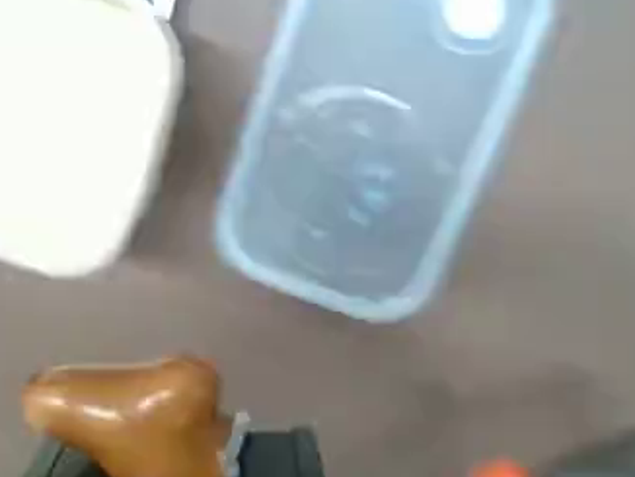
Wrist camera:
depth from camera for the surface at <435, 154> From the viewpoint of this photo, the surface at <435, 154> is 36.9 centimeters away.
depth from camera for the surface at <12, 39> From the viewpoint of this photo, the surface at <12, 39> is 30.0 centimeters away.
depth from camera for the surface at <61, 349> From the viewpoint of this photo, the surface at <61, 349> is 41.1 centimeters away.
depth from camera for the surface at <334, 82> From the viewpoint of this photo, the surface at <334, 82> is 36.3 centimeters away.
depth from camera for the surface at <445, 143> From the viewpoint of this photo, the surface at <445, 143> is 36.7 centimeters away.
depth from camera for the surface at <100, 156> From the viewpoint of this photo, the surface at <100, 156> is 29.8 centimeters away.
